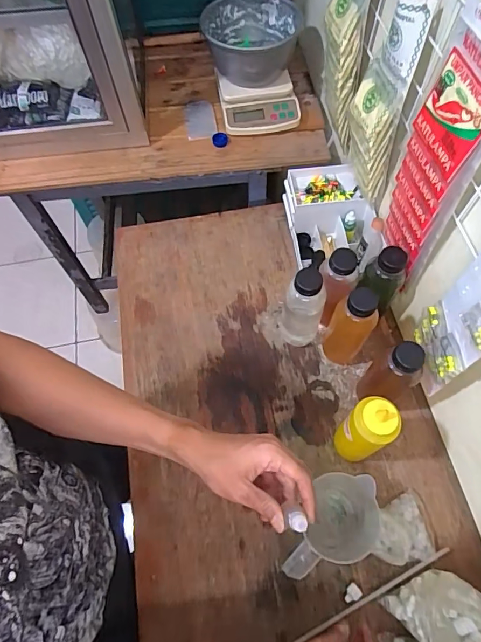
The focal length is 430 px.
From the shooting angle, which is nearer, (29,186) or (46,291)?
(29,186)

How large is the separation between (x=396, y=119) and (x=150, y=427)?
0.51 m

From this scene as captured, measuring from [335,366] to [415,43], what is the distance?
48.9 cm

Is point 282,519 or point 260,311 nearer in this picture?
point 282,519

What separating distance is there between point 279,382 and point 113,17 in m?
0.67

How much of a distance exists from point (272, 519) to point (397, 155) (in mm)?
508

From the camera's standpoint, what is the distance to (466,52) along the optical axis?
0.41m

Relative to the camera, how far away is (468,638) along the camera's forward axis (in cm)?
54.7

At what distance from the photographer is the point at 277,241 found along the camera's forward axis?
2.858ft

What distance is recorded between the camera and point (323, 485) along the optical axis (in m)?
0.67

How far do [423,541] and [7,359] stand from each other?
592 mm

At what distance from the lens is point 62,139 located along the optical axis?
83.2cm

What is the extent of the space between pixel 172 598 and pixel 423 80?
30.32 inches

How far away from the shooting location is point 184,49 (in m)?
0.99

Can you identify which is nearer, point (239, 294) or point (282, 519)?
point (282, 519)

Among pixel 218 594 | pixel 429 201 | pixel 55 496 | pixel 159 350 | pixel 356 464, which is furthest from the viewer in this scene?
pixel 159 350

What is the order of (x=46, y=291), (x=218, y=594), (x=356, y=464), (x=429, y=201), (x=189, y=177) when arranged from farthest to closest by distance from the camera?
(x=46, y=291)
(x=189, y=177)
(x=356, y=464)
(x=218, y=594)
(x=429, y=201)

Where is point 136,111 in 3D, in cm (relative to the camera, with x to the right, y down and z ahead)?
(-20.3, -41.3, 82.4)

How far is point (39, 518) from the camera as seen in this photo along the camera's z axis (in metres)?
0.39

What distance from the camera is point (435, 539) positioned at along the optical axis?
635 mm

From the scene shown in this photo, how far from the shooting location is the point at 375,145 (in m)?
0.62

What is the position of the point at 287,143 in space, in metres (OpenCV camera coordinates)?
(0.098, -0.374, 0.872)

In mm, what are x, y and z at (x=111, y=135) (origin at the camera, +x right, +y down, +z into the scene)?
(-249, -363, 823)
